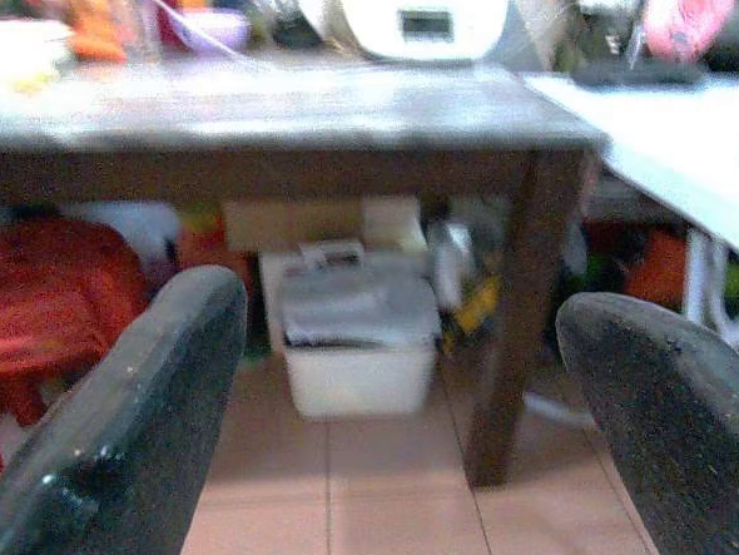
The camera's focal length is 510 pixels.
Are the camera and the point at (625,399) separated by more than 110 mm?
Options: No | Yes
No

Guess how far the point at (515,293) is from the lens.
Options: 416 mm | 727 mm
727 mm

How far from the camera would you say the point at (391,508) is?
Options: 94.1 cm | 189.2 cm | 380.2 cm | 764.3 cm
94.1 cm

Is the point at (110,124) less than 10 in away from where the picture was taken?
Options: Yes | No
No

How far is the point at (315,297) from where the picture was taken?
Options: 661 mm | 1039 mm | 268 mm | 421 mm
1039 mm

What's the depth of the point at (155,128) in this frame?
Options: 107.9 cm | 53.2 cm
53.2 cm

